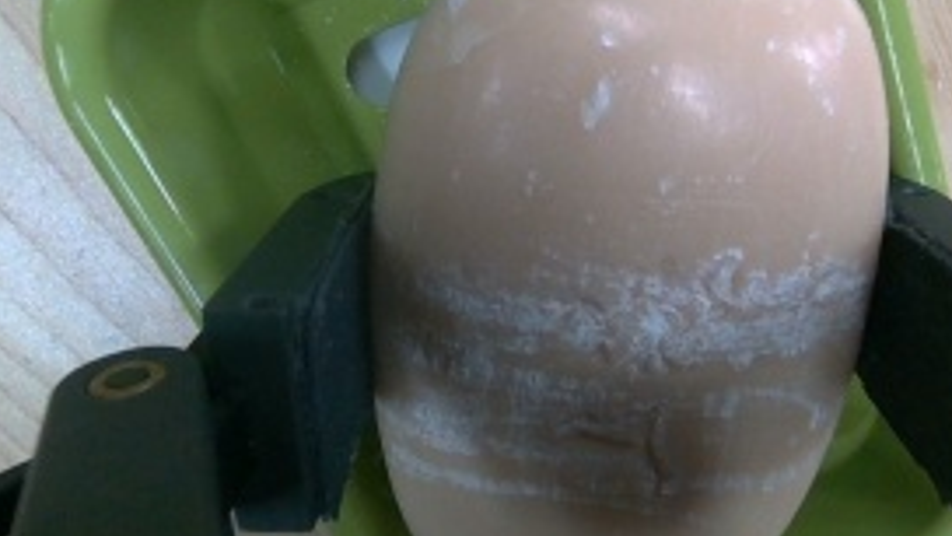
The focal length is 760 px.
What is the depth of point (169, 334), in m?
0.123
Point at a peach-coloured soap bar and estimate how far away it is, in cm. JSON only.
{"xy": [628, 194], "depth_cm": 6.8}
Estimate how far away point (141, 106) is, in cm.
8.0
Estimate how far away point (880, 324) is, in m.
0.085
